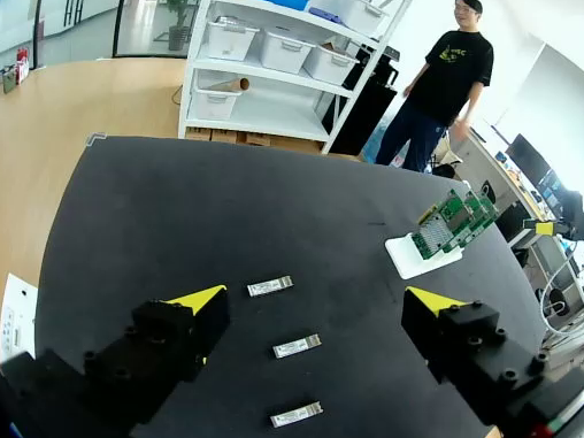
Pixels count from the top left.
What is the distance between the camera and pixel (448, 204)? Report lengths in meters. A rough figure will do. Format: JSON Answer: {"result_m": 0.32}
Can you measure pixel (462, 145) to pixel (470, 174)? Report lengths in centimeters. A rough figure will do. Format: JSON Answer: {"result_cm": 44}
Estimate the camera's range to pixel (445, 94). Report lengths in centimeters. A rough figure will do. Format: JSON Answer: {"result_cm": 108}
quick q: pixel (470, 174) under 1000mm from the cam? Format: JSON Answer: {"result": false}
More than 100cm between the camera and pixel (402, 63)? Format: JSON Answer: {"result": true}
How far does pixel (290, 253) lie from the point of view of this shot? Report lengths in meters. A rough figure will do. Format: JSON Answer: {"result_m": 0.33}
